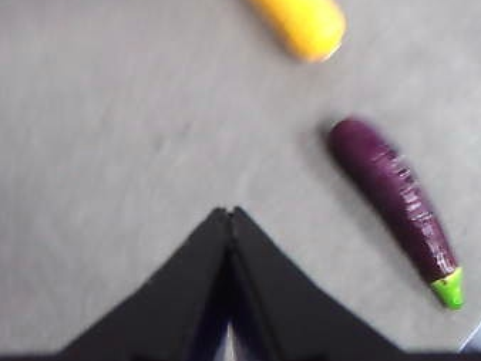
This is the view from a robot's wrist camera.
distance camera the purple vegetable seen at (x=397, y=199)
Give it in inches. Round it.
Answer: Close to 20 in.
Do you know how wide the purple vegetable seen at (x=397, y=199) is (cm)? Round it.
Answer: Around 4 cm, I'd say.
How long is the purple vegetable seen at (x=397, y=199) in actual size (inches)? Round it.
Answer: Approximately 6 in.
